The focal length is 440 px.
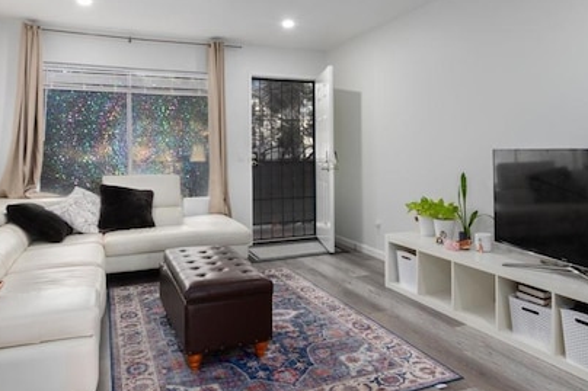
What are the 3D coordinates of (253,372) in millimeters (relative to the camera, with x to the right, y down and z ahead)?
(-213, 933, 2461)

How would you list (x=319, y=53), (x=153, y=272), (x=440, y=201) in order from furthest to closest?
(x=319, y=53)
(x=153, y=272)
(x=440, y=201)

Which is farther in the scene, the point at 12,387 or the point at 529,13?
the point at 529,13

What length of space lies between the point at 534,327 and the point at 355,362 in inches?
42.3

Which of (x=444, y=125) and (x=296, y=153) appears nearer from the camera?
(x=444, y=125)

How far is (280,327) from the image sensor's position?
3031 millimetres

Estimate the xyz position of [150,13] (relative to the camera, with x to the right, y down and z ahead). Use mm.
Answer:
(-1395, -1774, 4119)

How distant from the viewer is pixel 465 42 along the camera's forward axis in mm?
3553

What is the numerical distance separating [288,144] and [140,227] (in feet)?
8.85

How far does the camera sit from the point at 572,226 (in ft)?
8.36

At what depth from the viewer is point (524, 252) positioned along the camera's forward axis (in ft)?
10.0

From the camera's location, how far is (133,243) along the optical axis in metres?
3.97

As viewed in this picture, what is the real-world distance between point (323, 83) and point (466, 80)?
6.37 ft

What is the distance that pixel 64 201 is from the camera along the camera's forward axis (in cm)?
415

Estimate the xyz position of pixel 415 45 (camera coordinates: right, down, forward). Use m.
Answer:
(1.17, -1.45, 4.11)

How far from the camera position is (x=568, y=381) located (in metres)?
2.36

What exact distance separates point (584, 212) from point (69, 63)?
4.88m

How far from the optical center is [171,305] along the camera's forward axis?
111 inches

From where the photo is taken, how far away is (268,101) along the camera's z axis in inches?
243

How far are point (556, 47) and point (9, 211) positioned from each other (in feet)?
14.1

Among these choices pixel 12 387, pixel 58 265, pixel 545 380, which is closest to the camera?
pixel 12 387

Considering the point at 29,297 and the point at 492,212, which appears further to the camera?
the point at 492,212

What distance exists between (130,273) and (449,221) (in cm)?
302
